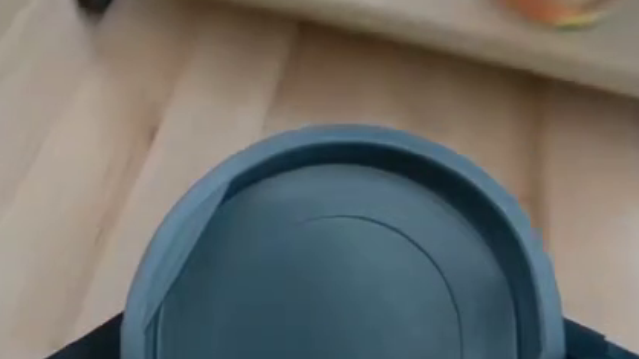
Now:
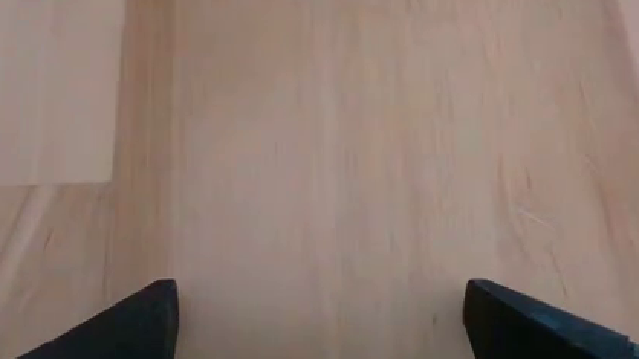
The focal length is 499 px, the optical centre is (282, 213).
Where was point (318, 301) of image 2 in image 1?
out of view
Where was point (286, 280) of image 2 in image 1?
out of view
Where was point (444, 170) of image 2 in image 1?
out of view
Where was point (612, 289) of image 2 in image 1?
out of view
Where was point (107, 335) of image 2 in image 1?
on the gripper
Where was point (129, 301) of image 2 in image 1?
on the gripper
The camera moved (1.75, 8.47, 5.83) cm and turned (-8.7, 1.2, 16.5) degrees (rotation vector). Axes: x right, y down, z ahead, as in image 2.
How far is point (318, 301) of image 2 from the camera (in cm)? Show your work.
Match in image 1: out of view, so can't triangulate
Depth by eye: about 11.3 cm
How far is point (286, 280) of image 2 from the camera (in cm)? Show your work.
Match in image 1: out of view, so can't triangulate
Depth by eye: about 11.5 cm
